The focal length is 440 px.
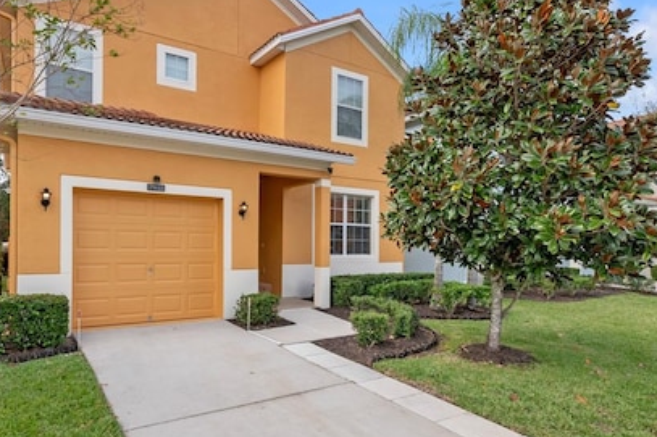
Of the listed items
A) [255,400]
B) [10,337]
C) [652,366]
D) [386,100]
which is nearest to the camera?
[255,400]

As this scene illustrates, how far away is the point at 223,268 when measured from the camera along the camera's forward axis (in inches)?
346

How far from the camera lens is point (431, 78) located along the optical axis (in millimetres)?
7073

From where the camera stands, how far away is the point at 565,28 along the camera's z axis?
5.94 metres

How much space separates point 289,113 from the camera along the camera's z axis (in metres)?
11.3

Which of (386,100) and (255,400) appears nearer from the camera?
(255,400)

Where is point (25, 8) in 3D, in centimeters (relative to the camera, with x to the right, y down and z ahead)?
(-322, -221, 439)

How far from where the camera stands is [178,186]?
826 cm

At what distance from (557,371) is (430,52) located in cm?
730

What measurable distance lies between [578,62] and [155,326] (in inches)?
309

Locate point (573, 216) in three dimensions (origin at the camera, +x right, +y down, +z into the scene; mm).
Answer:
(2770, 6, 5411)

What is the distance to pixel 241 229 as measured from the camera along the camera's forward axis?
906 centimetres

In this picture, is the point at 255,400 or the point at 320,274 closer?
the point at 255,400

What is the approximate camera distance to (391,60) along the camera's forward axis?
13.3 m

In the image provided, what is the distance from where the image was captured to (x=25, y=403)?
4.18 metres

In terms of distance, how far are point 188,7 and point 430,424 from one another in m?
11.0

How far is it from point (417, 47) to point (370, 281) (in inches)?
224

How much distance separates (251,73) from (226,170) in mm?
4332

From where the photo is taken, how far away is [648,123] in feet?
19.5

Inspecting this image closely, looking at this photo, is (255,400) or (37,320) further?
(37,320)

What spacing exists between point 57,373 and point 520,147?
6.61m

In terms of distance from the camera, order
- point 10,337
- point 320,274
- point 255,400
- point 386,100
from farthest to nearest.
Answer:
point 386,100 → point 320,274 → point 10,337 → point 255,400

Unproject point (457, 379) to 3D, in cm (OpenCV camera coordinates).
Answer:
(165, 213, 583)
